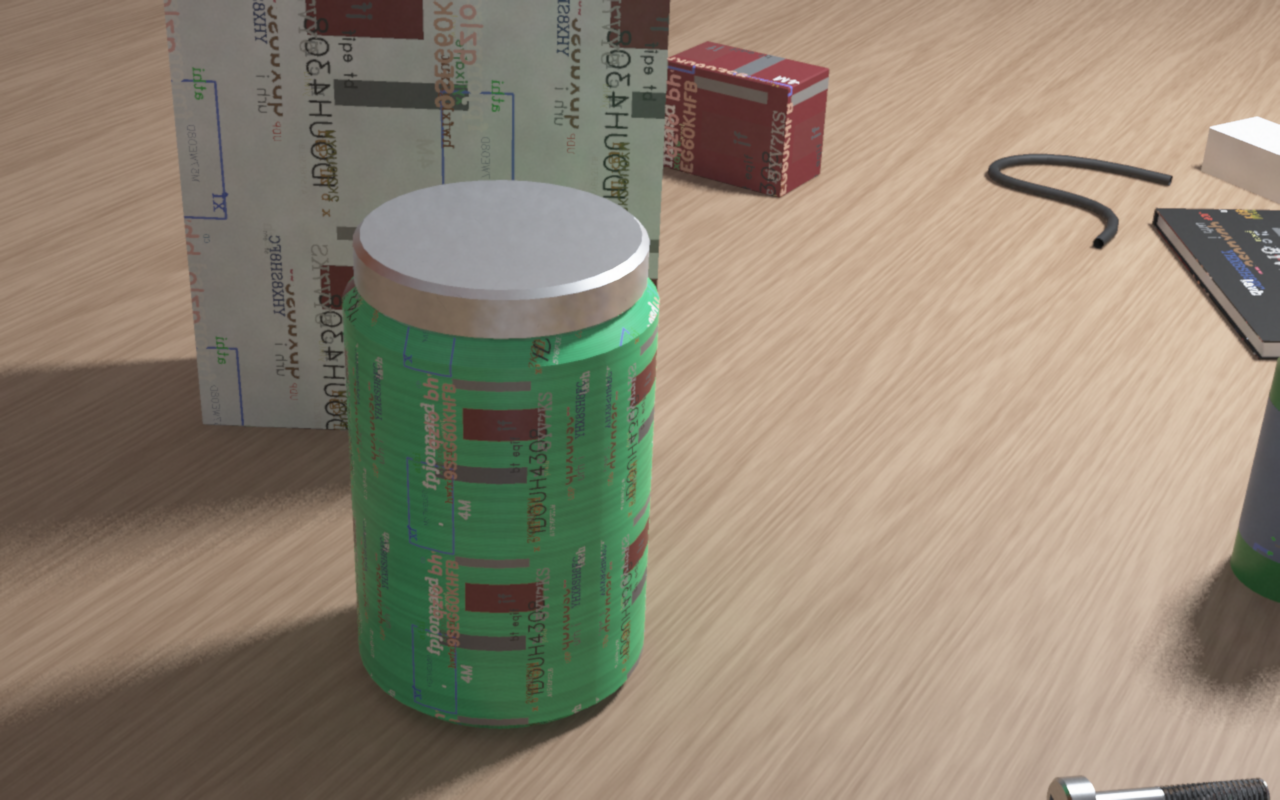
**Question:** What distance is the spot at (580, 431) from the camera at?
**Answer:** 18.6 in.

**Question:** Depth of the box at (744, 118) from the viewer?
**Answer:** 35.5 in.

**Question:** Which of the spot at (494, 646) and the spot at (349, 544) is the camera farther from?
**Answer:** The spot at (349, 544).

**Question:** Which has the larger depth value, the spot at (702, 174) or the jar at (500, 448)?
**Answer:** The spot at (702, 174).

**Question:** What's farther from the viewpoint: the spot at (976, 199) or the spot at (539, 719)?
**Answer:** The spot at (976, 199).

**Question:** Estimate, in the real 3D scene, the distance from the jar at (500, 448) to the box at (744, 118).
**Answer:** 18.5 in.

**Question:** What depth would a depth sensor at the camera report for the spot at (1077, 118)?
**Answer:** 40.9 in.

**Question:** what's the real distance the spot at (349, 544) to the spot at (1077, 118)
**Answer:** 23.8 in.

